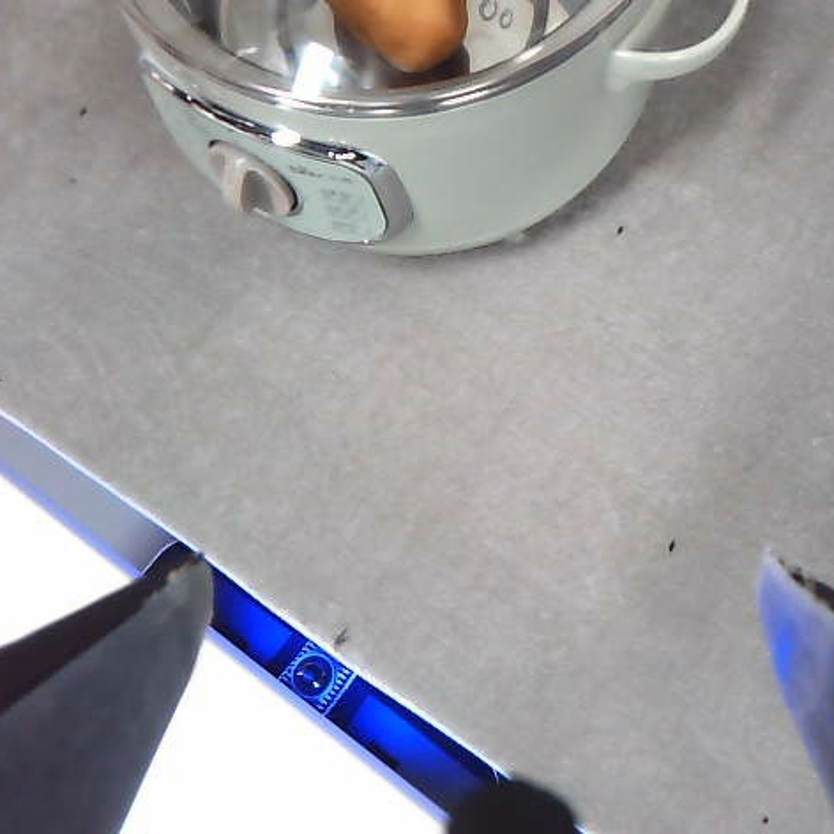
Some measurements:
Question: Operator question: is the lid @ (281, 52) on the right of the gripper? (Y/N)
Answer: N

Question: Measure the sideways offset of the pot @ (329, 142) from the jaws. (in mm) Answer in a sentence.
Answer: Seen from the wrist camera, the pot @ (329, 142) is offset from the fingertips by 65 mm to the left.

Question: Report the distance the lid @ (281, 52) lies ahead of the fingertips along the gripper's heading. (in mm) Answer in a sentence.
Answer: In the pointing direction, the distance still to close between the jaws and the lid @ (281, 52) is 322 mm.

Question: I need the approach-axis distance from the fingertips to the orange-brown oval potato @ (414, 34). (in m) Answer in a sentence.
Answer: The remaining forward travel before the fingers are even with the orange-brown oval potato @ (414, 34) is 0.268 m.

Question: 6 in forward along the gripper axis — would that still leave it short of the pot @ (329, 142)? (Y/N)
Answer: Y

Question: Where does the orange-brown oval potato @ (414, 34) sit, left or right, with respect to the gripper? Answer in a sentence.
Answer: To bring the tool in line with the orange-brown oval potato @ (414, 34), nudge it left.

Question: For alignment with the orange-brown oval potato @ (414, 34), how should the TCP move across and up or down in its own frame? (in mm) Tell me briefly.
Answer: Shift 37 mm to the left and 103 mm up.

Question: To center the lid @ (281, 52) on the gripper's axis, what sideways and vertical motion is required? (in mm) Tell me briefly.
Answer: You'd move 108 mm to the left and 100 mm up.

